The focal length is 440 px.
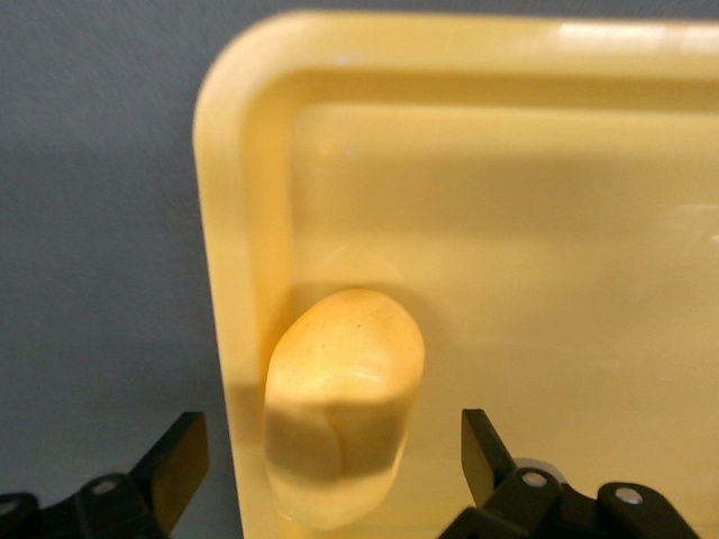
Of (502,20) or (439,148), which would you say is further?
(439,148)

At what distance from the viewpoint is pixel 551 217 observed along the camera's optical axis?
17.3 centimetres

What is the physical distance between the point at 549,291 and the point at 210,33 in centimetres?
16.5

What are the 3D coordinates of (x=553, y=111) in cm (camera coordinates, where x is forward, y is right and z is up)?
(15.7, 6.9, 5.9)

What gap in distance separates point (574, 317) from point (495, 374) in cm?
4.3

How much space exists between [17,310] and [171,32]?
13.7 cm

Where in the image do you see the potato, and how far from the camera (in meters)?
(343,417), 0.148 meters

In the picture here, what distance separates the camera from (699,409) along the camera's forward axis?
0.696ft

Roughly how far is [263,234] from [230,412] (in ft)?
0.243

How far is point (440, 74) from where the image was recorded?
0.453 ft

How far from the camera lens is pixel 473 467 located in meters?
0.133

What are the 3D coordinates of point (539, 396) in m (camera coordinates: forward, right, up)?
(0.207, 0.084, -0.059)

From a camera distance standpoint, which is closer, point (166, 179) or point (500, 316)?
point (166, 179)

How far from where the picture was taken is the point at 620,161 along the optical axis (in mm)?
165

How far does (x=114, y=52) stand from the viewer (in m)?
0.151

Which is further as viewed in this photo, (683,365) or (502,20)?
(683,365)

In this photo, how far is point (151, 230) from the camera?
0.176 m

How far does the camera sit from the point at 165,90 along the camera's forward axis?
0.156 metres
